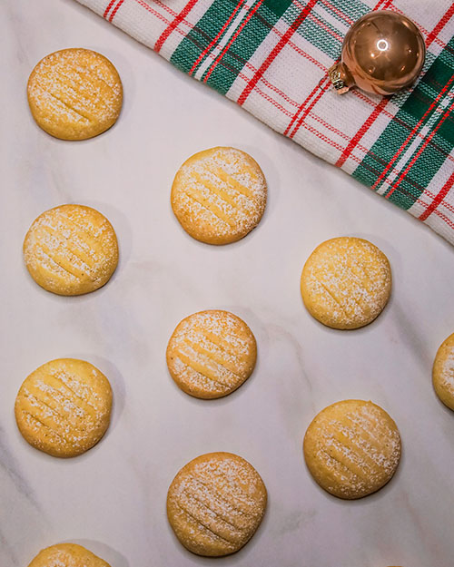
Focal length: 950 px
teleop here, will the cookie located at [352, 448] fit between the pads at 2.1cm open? no
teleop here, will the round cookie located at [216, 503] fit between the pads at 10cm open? yes
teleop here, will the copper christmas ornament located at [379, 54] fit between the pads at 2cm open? no
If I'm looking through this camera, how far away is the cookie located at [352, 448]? approximately 46.0cm
